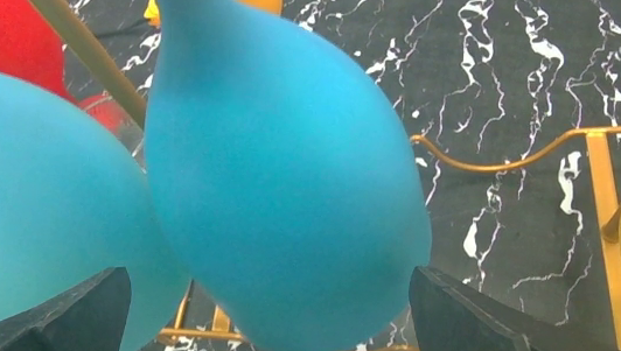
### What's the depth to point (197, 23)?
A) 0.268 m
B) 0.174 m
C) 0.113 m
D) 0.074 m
C

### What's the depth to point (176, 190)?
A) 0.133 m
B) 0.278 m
A

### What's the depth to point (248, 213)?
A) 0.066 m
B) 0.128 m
B

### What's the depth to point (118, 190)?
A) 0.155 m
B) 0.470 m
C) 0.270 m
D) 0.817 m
A

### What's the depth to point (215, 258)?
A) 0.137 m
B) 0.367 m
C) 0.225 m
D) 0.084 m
A

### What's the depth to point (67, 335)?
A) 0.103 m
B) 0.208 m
A

